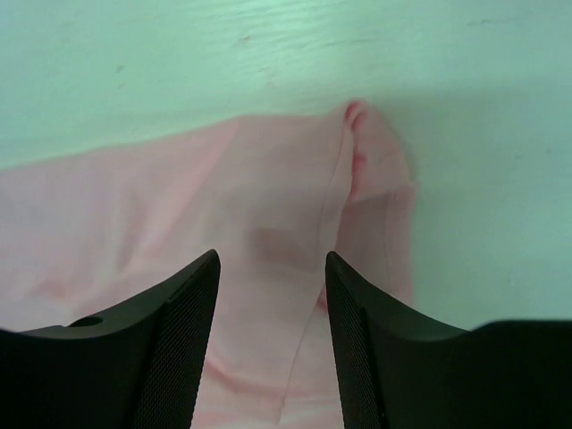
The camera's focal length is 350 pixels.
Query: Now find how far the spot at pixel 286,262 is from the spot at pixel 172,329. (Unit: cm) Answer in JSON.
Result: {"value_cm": 11.3}
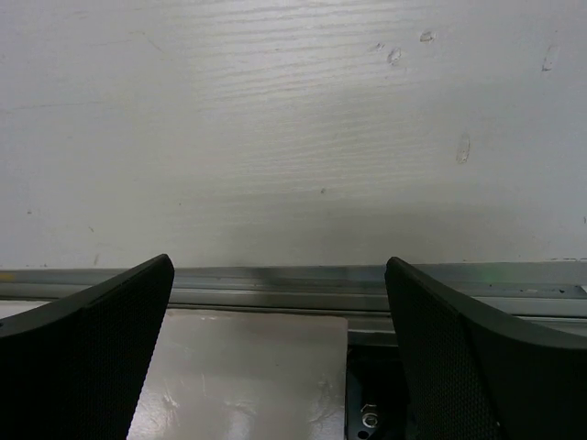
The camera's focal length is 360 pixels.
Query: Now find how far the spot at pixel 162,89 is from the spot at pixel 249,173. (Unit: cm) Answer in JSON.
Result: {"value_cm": 5.8}
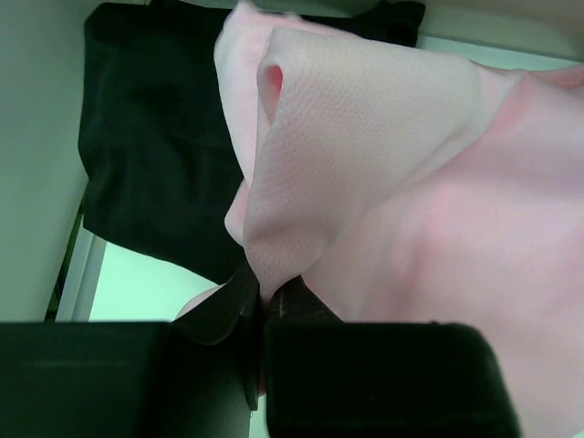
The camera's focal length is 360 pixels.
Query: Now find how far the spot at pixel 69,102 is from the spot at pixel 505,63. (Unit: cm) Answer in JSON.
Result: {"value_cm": 35.9}
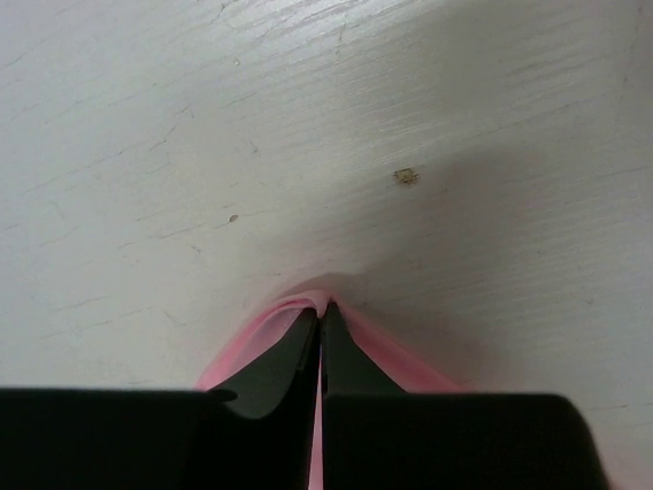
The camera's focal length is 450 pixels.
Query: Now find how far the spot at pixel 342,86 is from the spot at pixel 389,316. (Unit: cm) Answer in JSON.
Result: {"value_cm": 7.0}
